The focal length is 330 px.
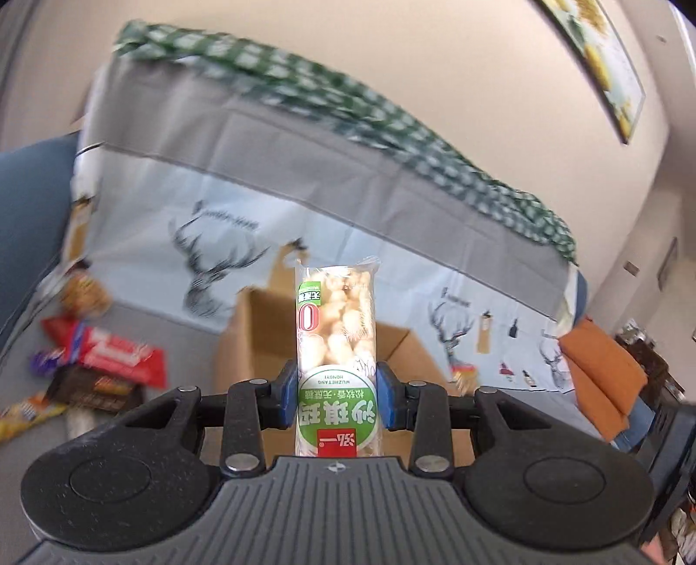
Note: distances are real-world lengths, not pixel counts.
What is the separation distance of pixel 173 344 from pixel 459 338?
712 mm

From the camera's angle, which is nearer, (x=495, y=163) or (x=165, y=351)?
(x=165, y=351)

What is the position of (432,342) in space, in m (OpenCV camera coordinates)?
(0.236, 0.131, 0.790)

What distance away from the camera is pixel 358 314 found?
156 millimetres

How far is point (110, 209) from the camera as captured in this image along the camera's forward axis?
46.7 cm

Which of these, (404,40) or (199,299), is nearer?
(199,299)

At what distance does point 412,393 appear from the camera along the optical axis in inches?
4.06

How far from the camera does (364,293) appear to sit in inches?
6.43

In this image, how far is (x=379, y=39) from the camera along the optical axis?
64.5cm

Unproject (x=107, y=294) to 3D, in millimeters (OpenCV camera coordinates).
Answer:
(-322, 5, 367)

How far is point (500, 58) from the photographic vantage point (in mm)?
738

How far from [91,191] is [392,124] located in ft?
1.990

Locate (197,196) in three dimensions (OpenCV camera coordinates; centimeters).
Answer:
(-25.9, -17.3, 53.7)

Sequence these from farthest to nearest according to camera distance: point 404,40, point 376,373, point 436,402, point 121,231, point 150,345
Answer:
point 404,40, point 121,231, point 150,345, point 376,373, point 436,402

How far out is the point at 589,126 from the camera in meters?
0.951

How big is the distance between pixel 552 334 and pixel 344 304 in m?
1.319

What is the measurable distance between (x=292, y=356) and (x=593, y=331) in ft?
4.686

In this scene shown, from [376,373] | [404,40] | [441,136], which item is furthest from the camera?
[441,136]

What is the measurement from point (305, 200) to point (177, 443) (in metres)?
0.601

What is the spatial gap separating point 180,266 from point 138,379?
10.17 inches

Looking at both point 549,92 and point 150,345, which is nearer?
point 150,345

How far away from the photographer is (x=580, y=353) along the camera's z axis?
1.062m

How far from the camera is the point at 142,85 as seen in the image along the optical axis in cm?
41.6
